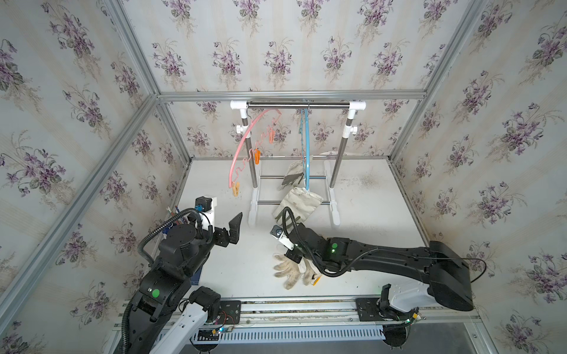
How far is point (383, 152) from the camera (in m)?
1.276
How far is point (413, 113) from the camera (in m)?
1.052
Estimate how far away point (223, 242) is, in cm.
56.8
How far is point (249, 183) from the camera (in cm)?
101.3
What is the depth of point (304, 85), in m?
0.973
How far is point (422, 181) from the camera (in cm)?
105.4
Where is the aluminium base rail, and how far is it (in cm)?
(318, 310), 76.5 cm
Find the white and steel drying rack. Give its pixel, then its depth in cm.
(242, 106), 70.2 cm
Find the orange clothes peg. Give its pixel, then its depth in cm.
(257, 156), 87.2 cm
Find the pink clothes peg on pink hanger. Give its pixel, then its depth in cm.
(271, 134), 92.6 cm
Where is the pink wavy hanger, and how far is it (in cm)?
(231, 167), 72.5 cm
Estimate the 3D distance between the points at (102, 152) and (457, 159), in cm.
127.8
